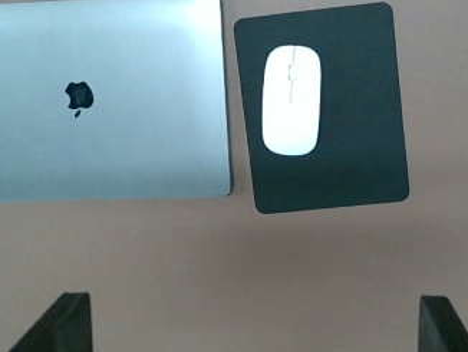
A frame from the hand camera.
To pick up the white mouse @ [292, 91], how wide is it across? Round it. 6 cm or so.
